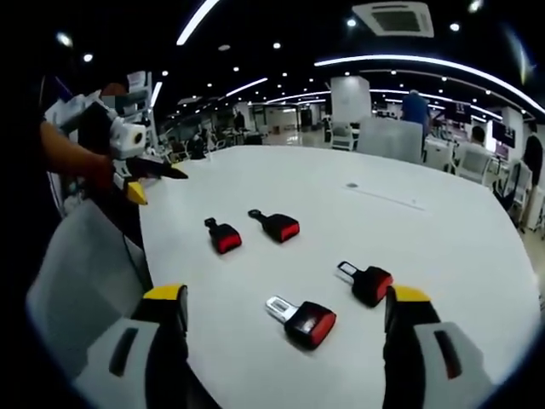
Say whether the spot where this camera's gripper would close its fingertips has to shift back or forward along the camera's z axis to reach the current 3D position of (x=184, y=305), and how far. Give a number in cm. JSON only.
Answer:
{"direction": "back", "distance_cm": 3.5}

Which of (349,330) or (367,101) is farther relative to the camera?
(367,101)

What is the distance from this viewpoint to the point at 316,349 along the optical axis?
155mm

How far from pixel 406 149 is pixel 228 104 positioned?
6.25 metres

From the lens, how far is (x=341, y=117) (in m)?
4.34

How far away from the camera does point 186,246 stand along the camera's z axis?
1.148ft

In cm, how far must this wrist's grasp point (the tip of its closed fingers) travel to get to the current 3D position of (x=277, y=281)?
14.1

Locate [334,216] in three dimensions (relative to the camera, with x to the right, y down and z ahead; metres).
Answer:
(0.130, 0.019, 0.406)

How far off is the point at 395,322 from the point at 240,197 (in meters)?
0.54

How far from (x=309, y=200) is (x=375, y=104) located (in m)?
6.63

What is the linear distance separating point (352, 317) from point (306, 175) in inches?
23.01

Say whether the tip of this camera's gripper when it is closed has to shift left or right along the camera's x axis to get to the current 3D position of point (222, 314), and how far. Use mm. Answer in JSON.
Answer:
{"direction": "left", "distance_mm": 81}

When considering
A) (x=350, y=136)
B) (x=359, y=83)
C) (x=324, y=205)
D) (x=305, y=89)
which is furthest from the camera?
(x=305, y=89)

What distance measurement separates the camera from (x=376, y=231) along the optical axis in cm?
33.8

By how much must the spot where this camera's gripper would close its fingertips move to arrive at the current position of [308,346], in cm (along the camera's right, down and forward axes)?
(2.9, 9.0, 2.7)

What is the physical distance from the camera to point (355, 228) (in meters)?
0.36

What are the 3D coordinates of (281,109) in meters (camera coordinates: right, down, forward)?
(0.096, -3.497, 5.660)

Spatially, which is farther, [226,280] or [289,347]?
[226,280]

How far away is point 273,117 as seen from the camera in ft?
18.86

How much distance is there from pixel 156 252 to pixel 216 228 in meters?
0.16

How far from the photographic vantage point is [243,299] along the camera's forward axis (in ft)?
0.76

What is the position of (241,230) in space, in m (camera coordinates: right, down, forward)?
(-0.083, 0.049, 0.391)

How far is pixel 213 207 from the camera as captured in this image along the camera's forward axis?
1.684 ft

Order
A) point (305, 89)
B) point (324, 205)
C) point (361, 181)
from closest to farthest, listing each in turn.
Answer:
point (324, 205)
point (361, 181)
point (305, 89)

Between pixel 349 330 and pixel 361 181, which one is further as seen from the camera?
pixel 361 181

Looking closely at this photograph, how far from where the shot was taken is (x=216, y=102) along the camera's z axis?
530.9cm

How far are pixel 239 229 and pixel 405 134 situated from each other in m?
1.11
